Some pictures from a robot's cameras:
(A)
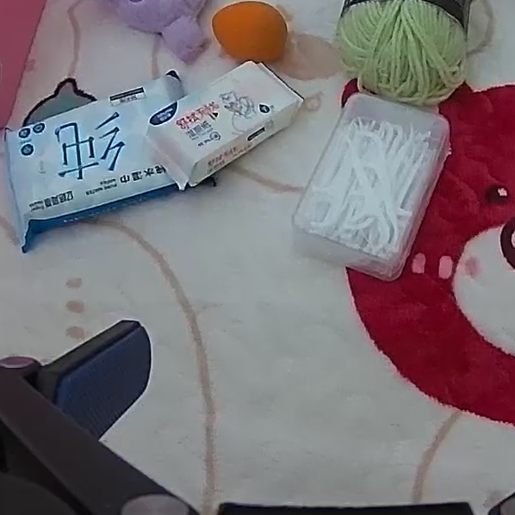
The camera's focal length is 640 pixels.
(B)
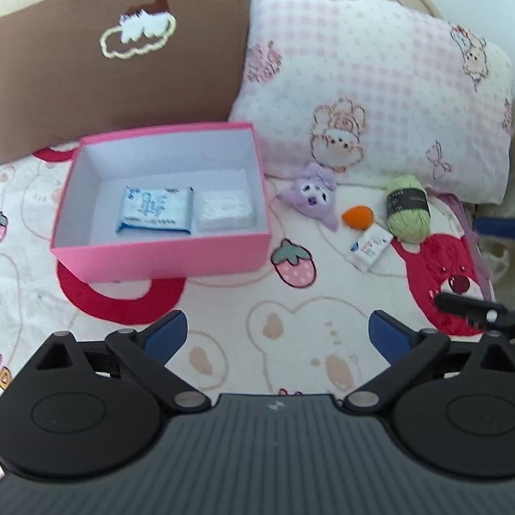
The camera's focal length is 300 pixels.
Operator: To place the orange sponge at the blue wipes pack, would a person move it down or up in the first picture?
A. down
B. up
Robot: A. down
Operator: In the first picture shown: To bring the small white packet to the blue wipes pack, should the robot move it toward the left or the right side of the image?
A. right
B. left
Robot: B. left
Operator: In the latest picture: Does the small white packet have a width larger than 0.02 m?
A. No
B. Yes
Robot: B. Yes
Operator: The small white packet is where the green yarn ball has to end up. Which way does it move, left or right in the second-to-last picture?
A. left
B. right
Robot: A. left
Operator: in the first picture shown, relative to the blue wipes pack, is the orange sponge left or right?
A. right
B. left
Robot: A. right
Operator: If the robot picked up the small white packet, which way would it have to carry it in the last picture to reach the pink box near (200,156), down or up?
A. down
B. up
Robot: B. up
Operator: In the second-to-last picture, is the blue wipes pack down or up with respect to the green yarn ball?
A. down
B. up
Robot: A. down
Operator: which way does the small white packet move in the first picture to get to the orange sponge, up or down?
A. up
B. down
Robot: A. up
